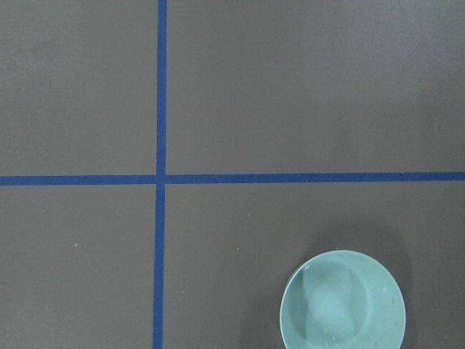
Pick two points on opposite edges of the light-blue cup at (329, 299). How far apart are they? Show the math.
Physical size ≈ 12.2 cm
Edge pixels: (282, 299), (402, 299)
Size in pixels = 402 - 282 = 120 px
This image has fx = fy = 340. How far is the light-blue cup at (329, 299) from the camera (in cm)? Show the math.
Distance = focal length · physical size / size in pixels = 340 · 12.2 / 120 = 34.6 cm
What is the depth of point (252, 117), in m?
0.362
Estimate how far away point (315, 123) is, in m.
0.366
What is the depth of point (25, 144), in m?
0.343
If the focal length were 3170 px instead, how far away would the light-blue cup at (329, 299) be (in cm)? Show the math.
Distance = focal length · physical size / size in pixels = 3170 · 12.2 / 120 = 322.3 cm
